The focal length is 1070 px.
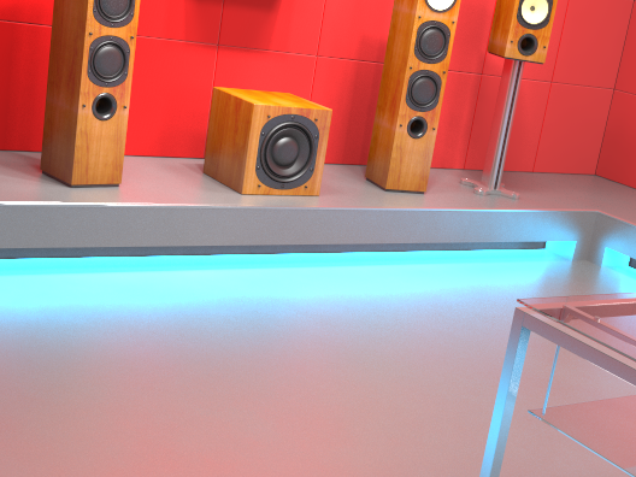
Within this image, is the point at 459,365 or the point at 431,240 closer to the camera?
the point at 459,365

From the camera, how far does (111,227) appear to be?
3767 mm

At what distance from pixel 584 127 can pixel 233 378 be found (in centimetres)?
354

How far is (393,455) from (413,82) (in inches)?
89.0

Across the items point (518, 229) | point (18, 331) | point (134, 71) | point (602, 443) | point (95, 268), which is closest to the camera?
point (602, 443)

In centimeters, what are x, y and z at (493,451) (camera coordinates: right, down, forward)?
(31, 37, 184)

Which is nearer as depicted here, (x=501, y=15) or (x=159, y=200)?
(x=159, y=200)

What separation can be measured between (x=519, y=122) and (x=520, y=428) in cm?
296

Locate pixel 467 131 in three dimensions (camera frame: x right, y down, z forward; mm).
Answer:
(779, -553, 5520)

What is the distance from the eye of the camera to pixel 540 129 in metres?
5.78

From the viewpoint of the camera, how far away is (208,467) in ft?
8.27

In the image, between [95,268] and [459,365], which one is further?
[95,268]

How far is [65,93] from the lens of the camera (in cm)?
387

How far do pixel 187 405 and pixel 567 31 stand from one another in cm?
364

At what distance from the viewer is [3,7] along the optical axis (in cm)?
415

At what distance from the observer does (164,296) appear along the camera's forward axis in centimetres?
367

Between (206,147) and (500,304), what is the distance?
136cm

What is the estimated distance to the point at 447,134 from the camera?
17.9 feet

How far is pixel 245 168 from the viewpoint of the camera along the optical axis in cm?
418

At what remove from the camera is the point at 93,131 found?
3884mm

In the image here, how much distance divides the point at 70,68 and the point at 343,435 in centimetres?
179

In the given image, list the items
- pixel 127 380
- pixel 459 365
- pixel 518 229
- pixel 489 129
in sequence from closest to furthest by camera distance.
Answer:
1. pixel 127 380
2. pixel 459 365
3. pixel 518 229
4. pixel 489 129

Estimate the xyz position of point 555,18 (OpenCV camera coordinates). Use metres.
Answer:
(1.26, -1.16, 5.61)
